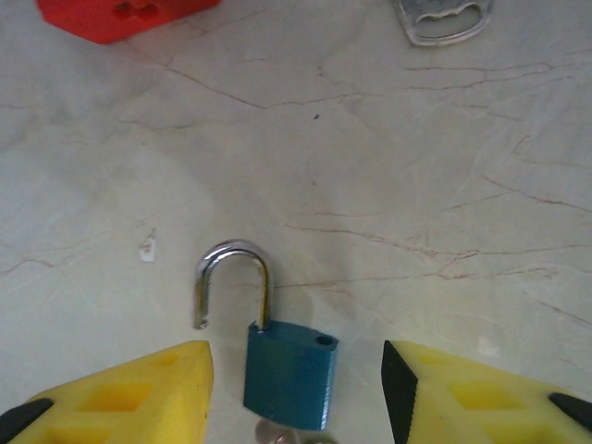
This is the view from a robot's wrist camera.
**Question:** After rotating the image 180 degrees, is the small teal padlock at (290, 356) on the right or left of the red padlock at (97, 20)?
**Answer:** left

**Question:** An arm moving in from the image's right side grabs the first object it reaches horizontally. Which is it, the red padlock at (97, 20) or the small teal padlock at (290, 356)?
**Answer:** the small teal padlock

